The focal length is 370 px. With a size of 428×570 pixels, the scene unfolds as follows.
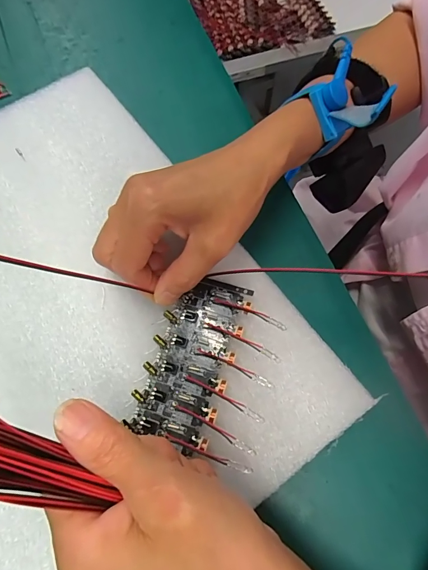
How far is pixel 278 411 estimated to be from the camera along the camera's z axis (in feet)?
0.661

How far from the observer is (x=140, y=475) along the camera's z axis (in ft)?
0.418

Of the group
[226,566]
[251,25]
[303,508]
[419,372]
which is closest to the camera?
[226,566]

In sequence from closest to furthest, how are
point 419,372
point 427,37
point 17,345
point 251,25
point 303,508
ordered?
point 303,508
point 17,345
point 427,37
point 419,372
point 251,25

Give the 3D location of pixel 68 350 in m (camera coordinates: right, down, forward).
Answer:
(-0.084, 0.038, 0.213)

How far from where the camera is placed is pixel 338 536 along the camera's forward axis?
192 millimetres

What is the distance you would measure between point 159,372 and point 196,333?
3.0cm

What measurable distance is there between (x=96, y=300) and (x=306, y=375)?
13.0 cm

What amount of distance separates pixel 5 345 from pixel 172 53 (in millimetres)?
268

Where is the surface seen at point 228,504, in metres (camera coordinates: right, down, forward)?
(0.005, 0.075, 0.127)

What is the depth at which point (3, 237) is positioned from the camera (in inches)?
9.40

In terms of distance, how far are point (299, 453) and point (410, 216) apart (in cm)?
15.9

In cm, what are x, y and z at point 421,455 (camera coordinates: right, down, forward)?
(11.1, 9.1, 19.9)

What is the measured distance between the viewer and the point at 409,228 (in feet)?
0.766

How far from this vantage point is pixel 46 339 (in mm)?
216

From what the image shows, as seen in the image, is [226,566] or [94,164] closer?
[226,566]

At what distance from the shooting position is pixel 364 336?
0.759 ft

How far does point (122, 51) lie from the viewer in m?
0.318

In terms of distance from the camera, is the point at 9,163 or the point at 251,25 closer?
the point at 9,163

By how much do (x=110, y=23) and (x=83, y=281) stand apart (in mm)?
252

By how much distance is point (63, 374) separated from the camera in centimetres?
20.8

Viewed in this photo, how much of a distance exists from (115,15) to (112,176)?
0.189 m

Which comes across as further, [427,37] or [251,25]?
[251,25]
